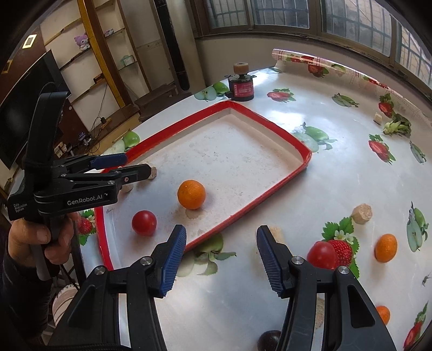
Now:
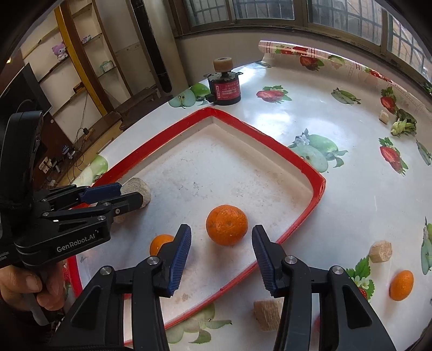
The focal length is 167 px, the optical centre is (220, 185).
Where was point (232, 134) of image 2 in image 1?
[245, 121]
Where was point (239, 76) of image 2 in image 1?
[254, 79]
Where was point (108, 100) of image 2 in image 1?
[127, 92]
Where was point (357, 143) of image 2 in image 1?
[347, 135]
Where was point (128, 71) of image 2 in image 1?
[148, 67]
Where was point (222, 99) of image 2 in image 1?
[239, 96]
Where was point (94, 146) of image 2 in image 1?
[110, 135]
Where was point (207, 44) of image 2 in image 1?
[226, 47]
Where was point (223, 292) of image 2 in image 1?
[233, 216]
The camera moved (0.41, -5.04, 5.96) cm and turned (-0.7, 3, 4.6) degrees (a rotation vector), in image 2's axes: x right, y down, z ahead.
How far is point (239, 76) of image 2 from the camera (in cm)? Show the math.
Match in image 1: (254, 79)
Lens distortion: too large to triangulate
Depth by eye ~ 36.9 cm
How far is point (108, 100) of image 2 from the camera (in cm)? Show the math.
Match in image 1: (127, 92)
Lens distortion: too large to triangulate
Depth by eye ~ 136.6 cm
